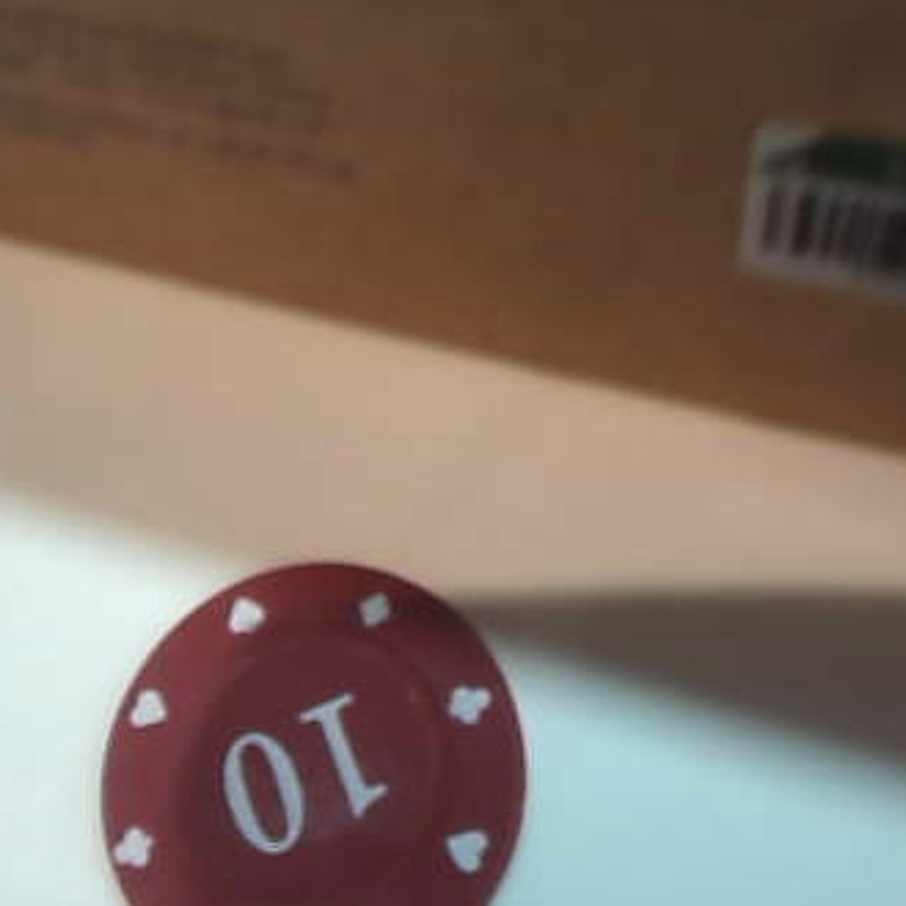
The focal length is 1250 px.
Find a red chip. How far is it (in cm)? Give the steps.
Position in the image: (315, 766)
Edge pixels: (106, 784), (521, 784)
Apparent size = 521 - 106 = 415 px
Actual size ≈ 3.8 cm
Distance from the camera = focal length * actual size / apparent size = 1250 * 3.8 / 415 = 11.4 cm
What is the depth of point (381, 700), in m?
0.114
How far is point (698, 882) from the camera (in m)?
0.104
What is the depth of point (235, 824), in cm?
11.3
